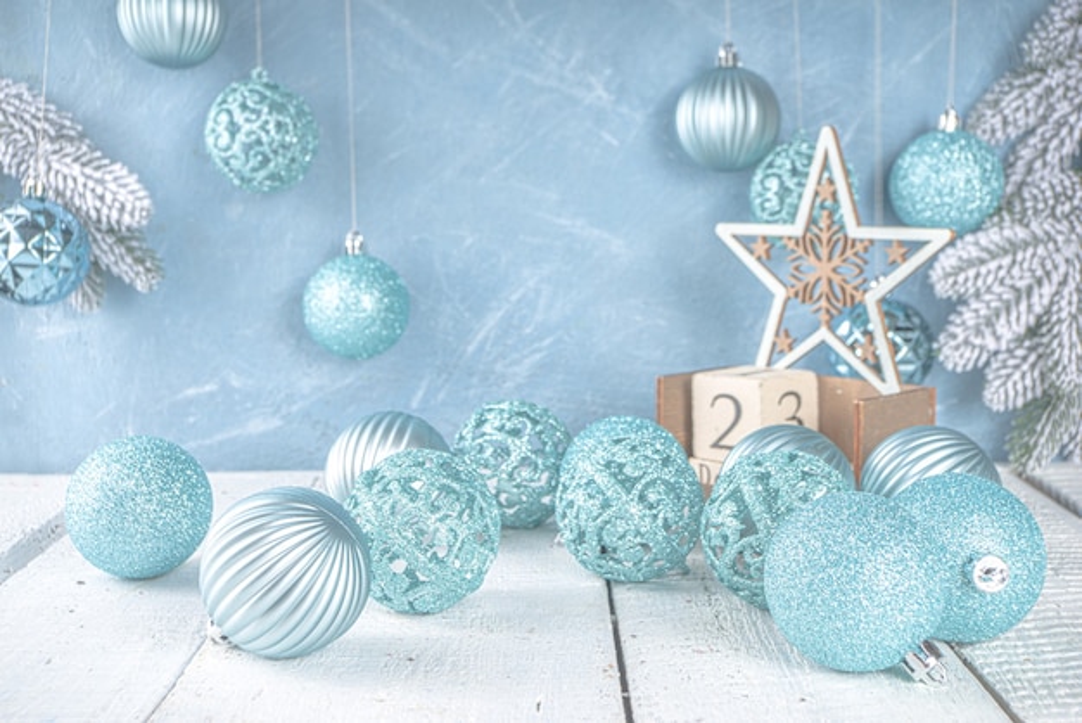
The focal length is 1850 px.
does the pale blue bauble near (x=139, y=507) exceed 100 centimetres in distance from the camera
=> no
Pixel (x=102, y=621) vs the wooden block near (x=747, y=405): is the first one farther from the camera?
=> no
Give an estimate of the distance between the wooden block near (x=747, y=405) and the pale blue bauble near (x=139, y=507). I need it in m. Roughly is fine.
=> Roughly 0.28 metres in a straight line.
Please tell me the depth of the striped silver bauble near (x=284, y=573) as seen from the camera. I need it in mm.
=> I'd estimate 626 millimetres.
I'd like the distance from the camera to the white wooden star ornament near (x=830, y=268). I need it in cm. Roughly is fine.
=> Somewhere near 86 centimetres.
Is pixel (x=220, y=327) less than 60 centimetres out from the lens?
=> no
